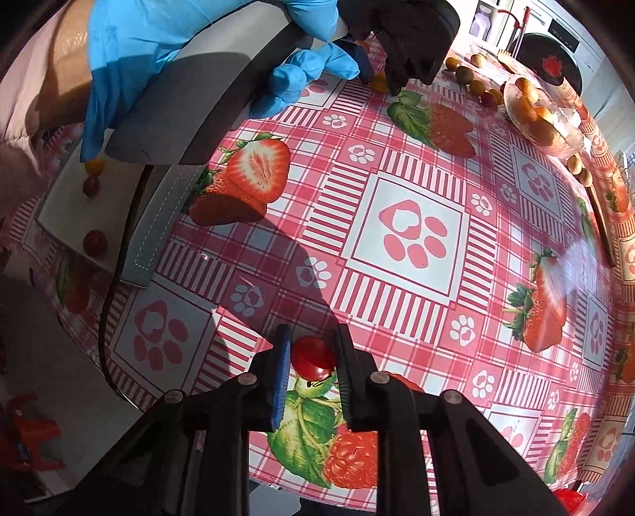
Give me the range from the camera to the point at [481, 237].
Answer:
13.9 centimeters.
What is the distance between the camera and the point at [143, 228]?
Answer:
11.9 centimeters.
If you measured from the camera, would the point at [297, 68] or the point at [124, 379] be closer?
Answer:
The point at [297, 68].
